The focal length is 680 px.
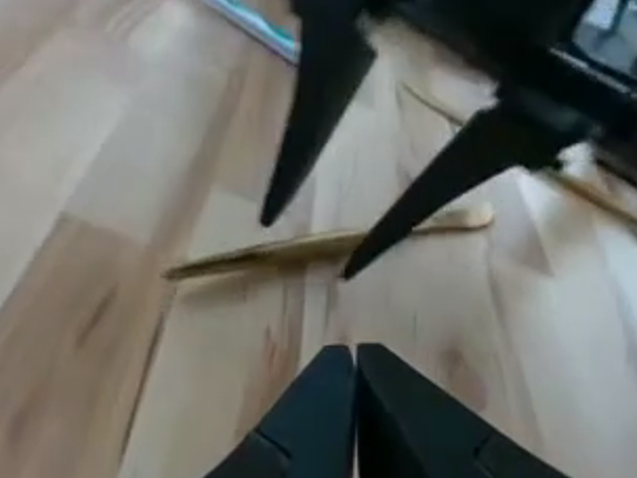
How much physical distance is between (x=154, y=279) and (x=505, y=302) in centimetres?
16.4

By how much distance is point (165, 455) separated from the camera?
0.17 metres

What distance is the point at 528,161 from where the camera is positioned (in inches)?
7.92

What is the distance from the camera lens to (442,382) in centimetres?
24.3

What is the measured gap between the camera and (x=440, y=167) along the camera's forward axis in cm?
21.2

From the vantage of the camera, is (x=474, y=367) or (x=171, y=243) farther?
(x=474, y=367)

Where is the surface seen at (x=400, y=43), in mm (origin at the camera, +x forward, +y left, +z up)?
(531, -63, 150)

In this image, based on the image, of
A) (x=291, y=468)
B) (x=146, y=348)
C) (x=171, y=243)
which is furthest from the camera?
(x=171, y=243)

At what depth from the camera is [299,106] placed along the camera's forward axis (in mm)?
220

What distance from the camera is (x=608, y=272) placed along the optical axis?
383 millimetres

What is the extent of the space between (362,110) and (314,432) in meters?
0.34

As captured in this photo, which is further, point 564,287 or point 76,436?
point 564,287

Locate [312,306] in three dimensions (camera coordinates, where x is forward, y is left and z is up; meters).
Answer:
(0.243, 0.002, -0.024)

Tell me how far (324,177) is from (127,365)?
0.15 m

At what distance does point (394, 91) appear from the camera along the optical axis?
44.6cm

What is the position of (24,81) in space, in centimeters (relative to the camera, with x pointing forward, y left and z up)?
(26.7, 11.6, 6.2)

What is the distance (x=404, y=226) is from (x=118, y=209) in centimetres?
9.8

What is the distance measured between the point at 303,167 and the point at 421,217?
4.3cm

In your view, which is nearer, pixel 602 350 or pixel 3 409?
pixel 3 409

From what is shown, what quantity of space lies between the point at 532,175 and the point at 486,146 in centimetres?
25.3

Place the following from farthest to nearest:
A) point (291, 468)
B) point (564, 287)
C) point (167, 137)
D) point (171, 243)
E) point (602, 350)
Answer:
point (564, 287)
point (602, 350)
point (167, 137)
point (171, 243)
point (291, 468)

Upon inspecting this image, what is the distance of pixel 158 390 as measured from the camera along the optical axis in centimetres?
18.5

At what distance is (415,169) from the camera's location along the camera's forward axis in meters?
0.37
